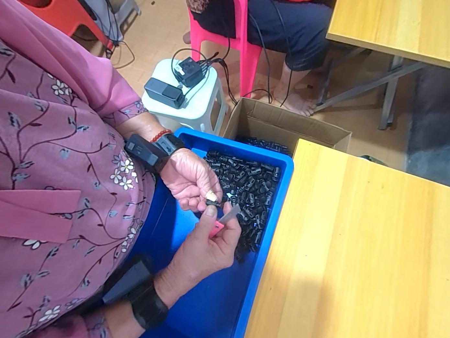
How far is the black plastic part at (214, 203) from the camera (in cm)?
31.7
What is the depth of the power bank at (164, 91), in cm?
67.6
